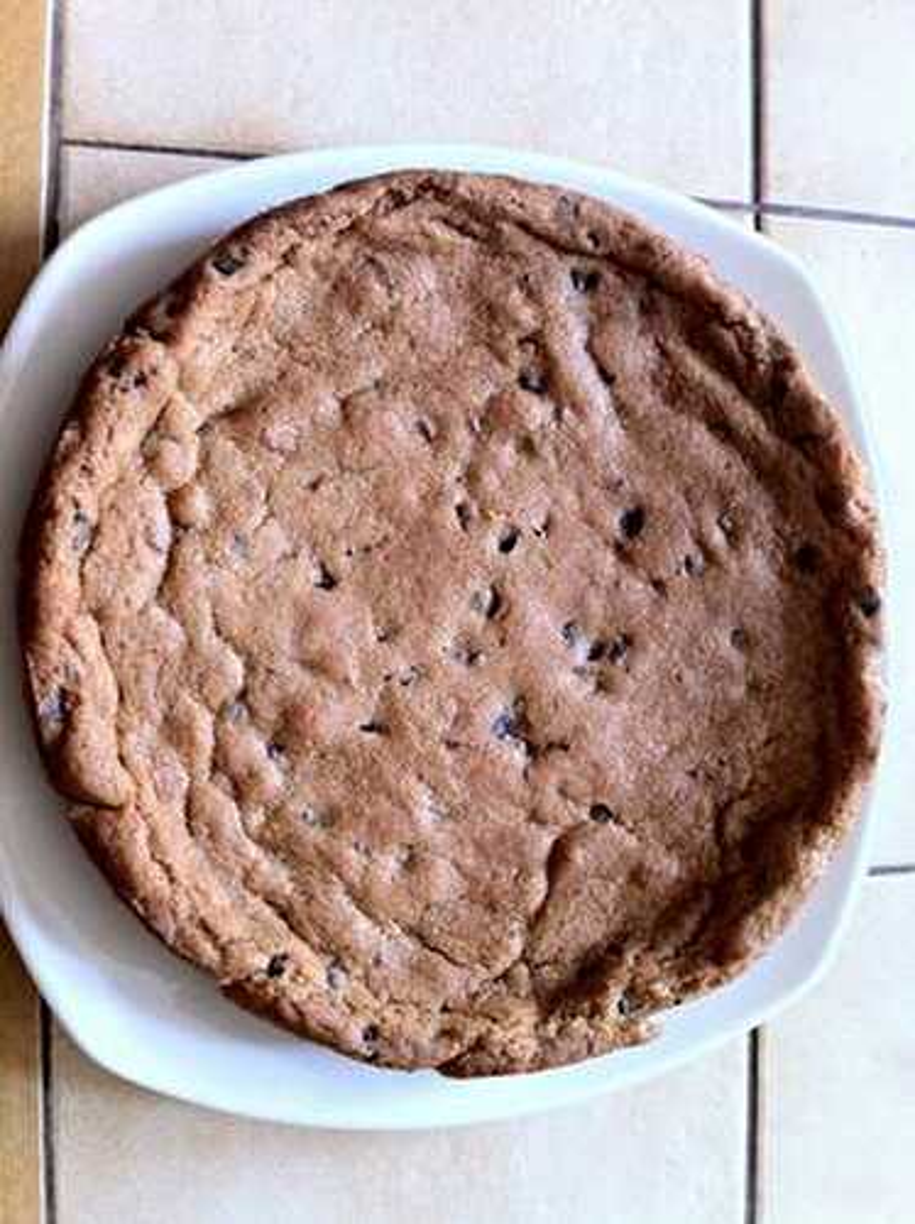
Estimate how far the chocolate chip cookie cake at (x=456, y=620) lies from the point at (x=91, y=20) in the physical scene. Answer in a sentence.
The distance of the point at (x=91, y=20) from the chocolate chip cookie cake at (x=456, y=620) is about 7.5 inches.

Estimate how far the point at (x=282, y=72) lies from the point at (x=299, y=258) in the physical scene. Answer in a sentence.
The distance of the point at (x=299, y=258) from the point at (x=282, y=72) is about 2.9 inches.

Could you estimate how far the chocolate chip cookie cake at (x=456, y=620) is from the camera? Answer in a sentence.
From the lens, the chocolate chip cookie cake at (x=456, y=620) is about 31.4 inches away.

camera to the point at (x=566, y=948) distance pls
Answer in a sentence.
From the lens, the point at (x=566, y=948) is about 31.7 inches away.

does the point at (x=282, y=72) exceed 10 inches in distance from the camera
Yes.

What's the distance to the point at (x=299, y=258) from the camera position? Answer in a sentence.
The image puts the point at (x=299, y=258) at a depth of 30.8 inches.

How far is the point at (x=91, y=20) from where the picture was taken? Answer in a sentence.
From where the picture was taken, the point at (x=91, y=20) is about 31.9 inches away.

